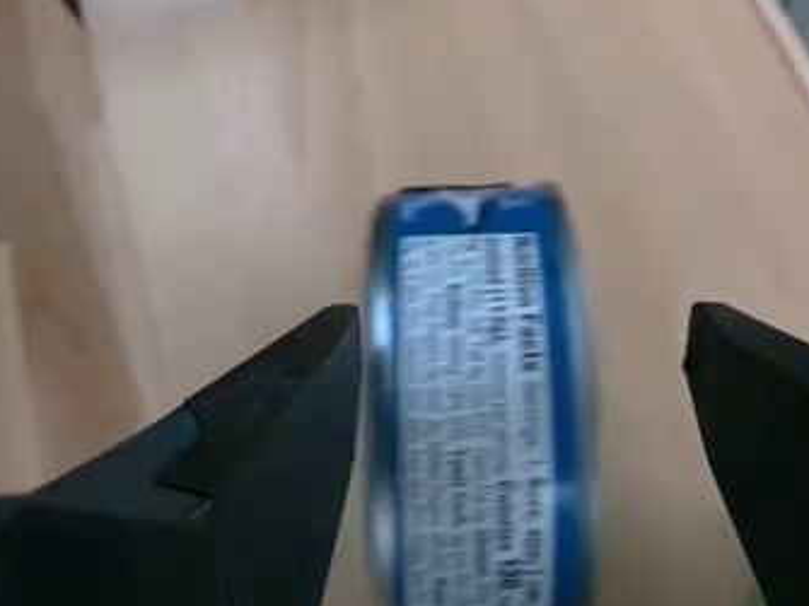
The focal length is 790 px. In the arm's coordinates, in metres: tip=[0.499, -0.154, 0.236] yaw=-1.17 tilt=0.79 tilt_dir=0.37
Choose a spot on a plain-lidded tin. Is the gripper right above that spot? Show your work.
Plain-lidded tin: at (460, 445)
Going straight down, the gripper lands at: (530, 352)
Error right in the picture ≈ -0.010 m
Error up in the picture ≈ -0.014 m
Picture right, in the arm's axes = (cos(yaw), sin(yaw)) = (cos(-1.17), sin(-1.17)) = (0.390, -0.921)
Picture up, in the arm's axes = (-sin(yaw), cos(yaw)) = (0.921, 0.390)
Move = error right × picture right + error up × picture up = -0.010 × (0.390, -0.921) + (-0.014) × (0.921, 0.390) = (-0.017, 0.004) m
Target = tip + move = (0.499, -0.154) + (-0.017, 0.004) = (0.482, -0.150) m
Length of the move = √((-0.017)² + 0.004²) = 0.017 m
Lined up (within 0.02 m)? 0.017 < 0.02, so yes
